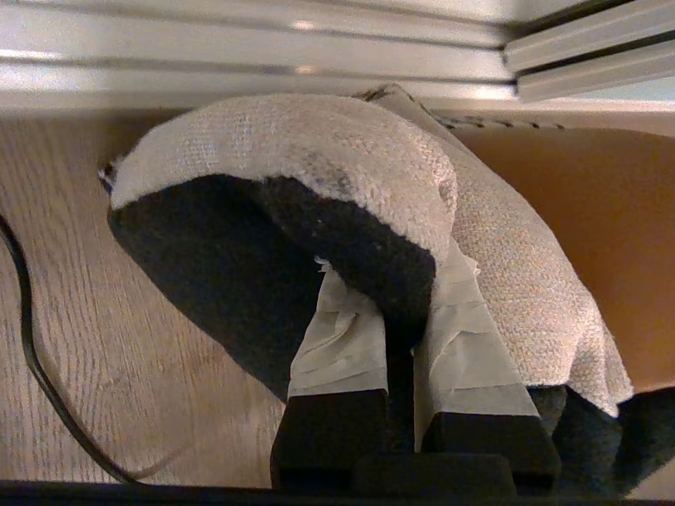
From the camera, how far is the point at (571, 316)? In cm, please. 13.0 cm
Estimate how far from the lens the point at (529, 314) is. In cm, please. 12.5 cm
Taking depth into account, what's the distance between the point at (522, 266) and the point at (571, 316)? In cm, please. 2.0 cm
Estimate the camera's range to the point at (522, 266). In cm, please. 13.1 cm
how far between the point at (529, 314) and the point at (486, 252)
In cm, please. 2.1 cm
